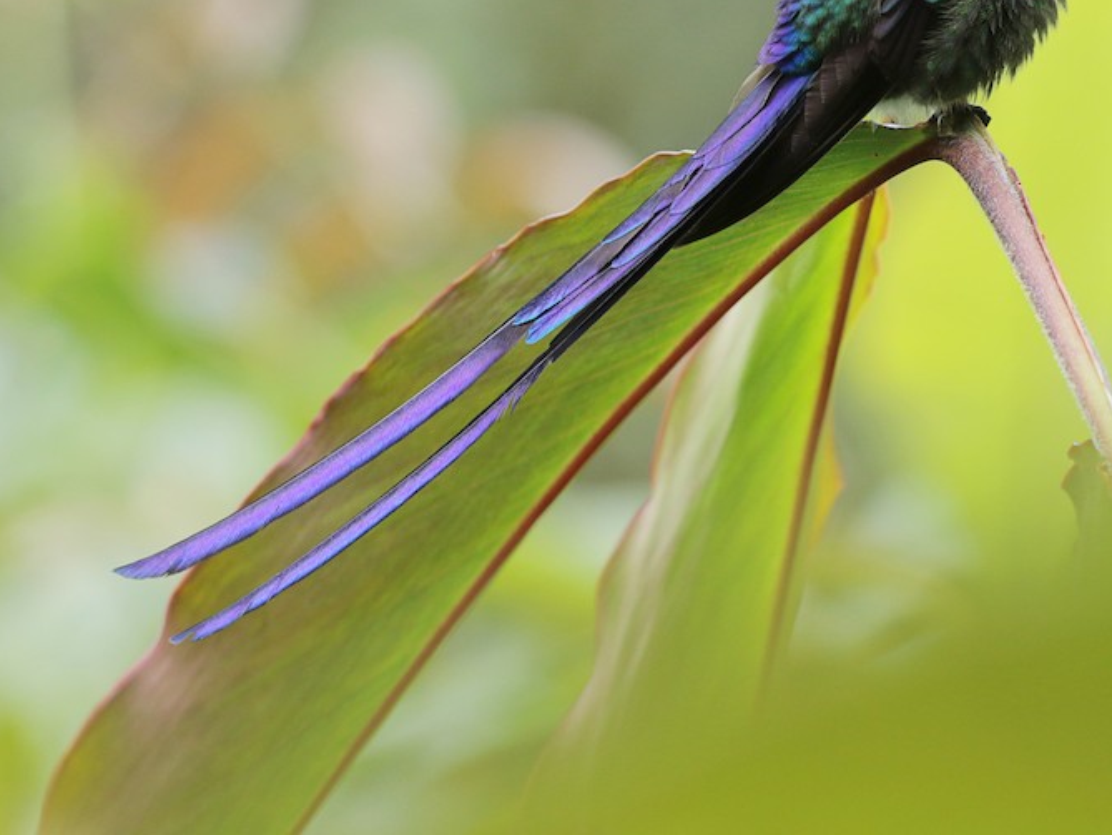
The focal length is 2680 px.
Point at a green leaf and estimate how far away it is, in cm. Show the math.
Position in the image: (722, 514)
Endpoints: (572, 802), (871, 197)
Size in pixels = √((871 - 572)² + (802 - 197)²) = 675 px
Physical size ≈ 9.3 cm
Depth = focal length × physical size / size in pixels = 2680 × 9.3 / 675 = 36.9 cm
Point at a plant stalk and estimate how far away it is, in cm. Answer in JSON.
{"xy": [1049, 306], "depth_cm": 31.9}
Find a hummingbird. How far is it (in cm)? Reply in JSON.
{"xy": [811, 82], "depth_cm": 35.6}
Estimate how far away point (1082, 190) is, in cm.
55.3
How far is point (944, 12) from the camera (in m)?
0.375
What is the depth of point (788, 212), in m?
0.349
